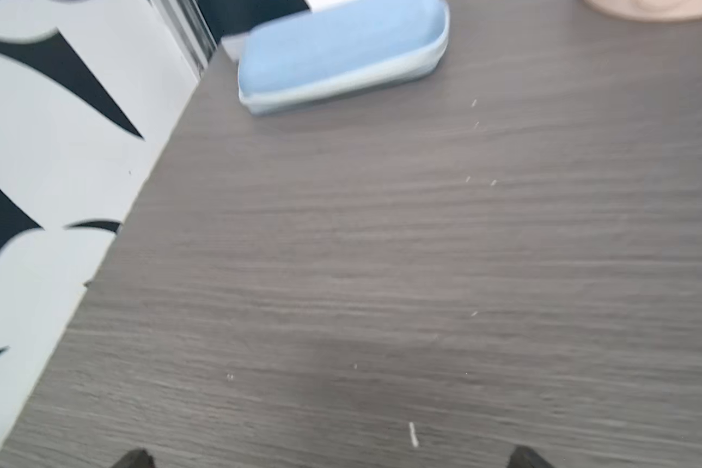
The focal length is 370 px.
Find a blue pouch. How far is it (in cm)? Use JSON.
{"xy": [376, 40], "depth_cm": 28.3}
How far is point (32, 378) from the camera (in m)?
0.310
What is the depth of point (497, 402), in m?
0.164
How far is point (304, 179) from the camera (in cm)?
27.9
